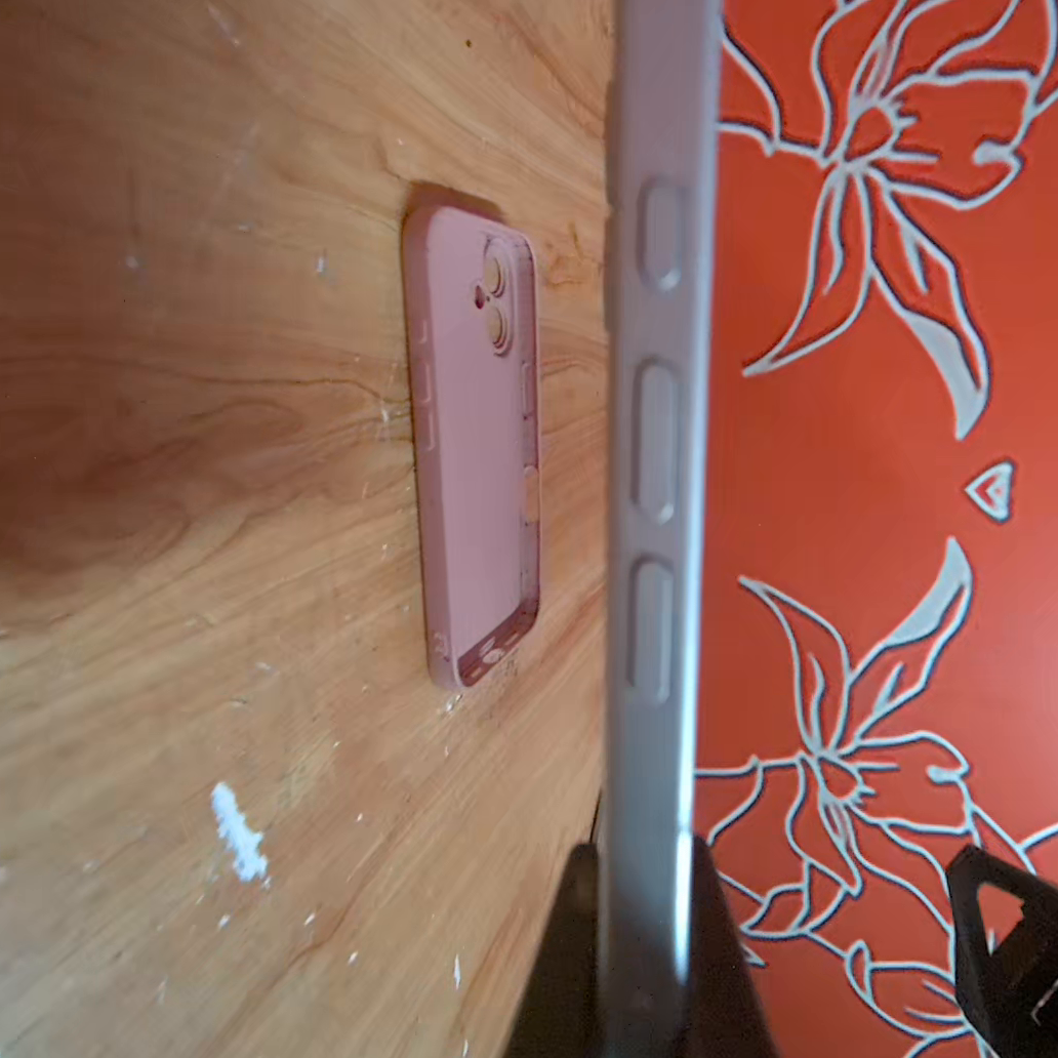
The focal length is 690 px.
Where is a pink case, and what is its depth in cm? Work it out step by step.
Pixel: (475, 389)
Endpoints: (466, 211), (494, 664)
Apparent size = √((494 - 466)² + (664 - 211)²) = 454 px
Real size ≈ 14.8 cm
Distance from the camera = focal length × real size / apparent size = 690 × 14.8 / 454 = 22.5 cm
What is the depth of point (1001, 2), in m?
0.47
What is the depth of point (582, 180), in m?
0.35
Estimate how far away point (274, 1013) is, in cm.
16.7
